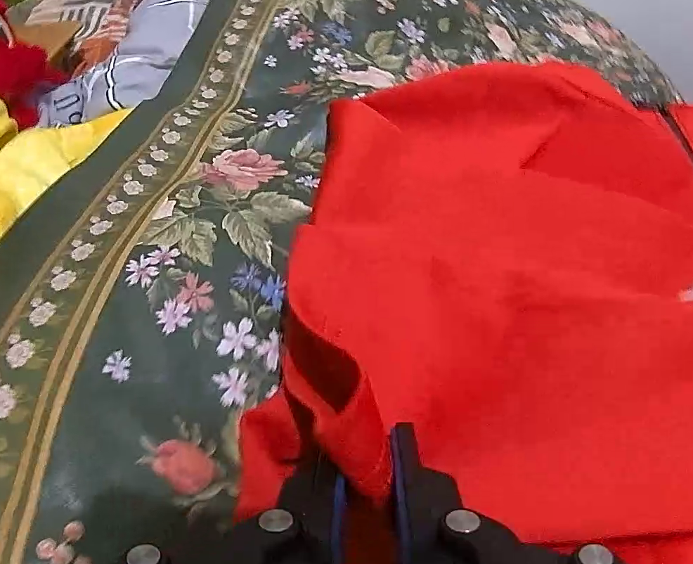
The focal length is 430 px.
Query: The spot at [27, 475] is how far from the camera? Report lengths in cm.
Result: 8.7 cm.
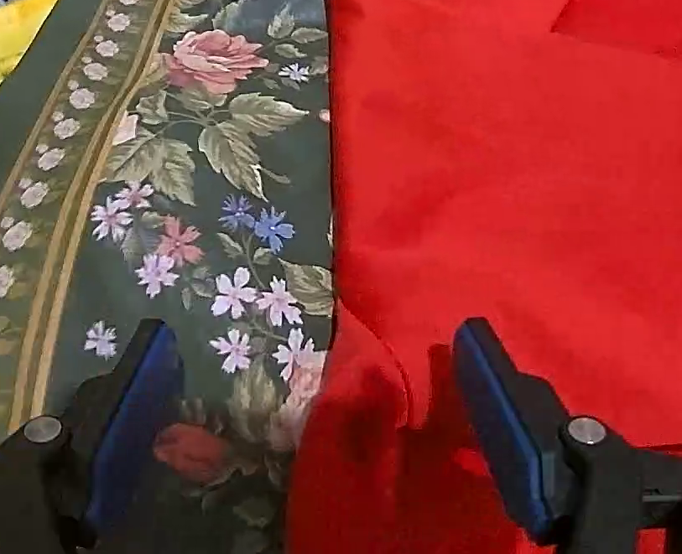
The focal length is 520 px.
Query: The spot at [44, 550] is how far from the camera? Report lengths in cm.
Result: 5.3 cm.
